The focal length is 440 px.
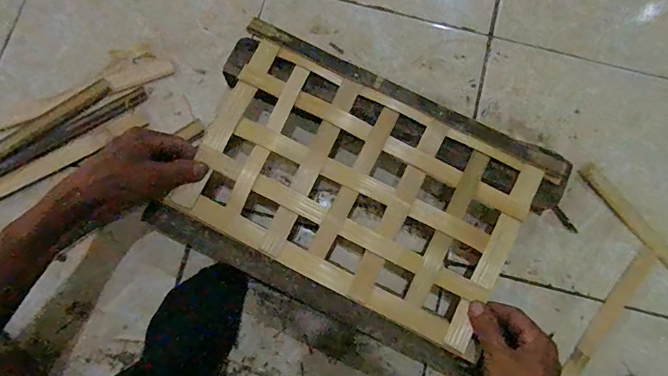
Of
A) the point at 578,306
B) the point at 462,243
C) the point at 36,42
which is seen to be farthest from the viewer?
the point at 36,42

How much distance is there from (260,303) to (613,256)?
1.370 ft

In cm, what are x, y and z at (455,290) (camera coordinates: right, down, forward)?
(12.6, 10.6, 45.4)

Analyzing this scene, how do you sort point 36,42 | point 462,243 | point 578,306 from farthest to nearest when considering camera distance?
point 36,42 → point 578,306 → point 462,243

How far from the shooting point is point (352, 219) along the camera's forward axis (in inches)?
18.49

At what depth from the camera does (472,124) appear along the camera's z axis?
1.584ft

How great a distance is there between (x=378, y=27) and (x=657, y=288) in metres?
0.46

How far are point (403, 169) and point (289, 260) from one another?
0.519 ft

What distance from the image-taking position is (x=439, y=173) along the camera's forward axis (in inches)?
18.88

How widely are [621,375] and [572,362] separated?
0.190ft

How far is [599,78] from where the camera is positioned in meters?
0.56

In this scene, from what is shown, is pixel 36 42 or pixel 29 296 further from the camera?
pixel 36 42

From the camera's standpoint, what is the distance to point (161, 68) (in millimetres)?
546

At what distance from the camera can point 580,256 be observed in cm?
51.9

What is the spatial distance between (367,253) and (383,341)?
11.2 cm

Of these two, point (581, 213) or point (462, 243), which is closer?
point (462, 243)

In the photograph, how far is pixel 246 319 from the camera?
50.2cm

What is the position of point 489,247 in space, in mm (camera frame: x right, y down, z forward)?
(164, 62, 463)

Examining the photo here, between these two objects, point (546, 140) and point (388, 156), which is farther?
point (546, 140)

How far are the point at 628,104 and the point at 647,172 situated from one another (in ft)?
0.29

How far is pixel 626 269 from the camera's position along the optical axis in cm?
51.4

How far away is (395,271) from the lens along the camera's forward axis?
459 millimetres

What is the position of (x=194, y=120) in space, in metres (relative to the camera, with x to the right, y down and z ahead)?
(-0.173, -0.083, 0.542)
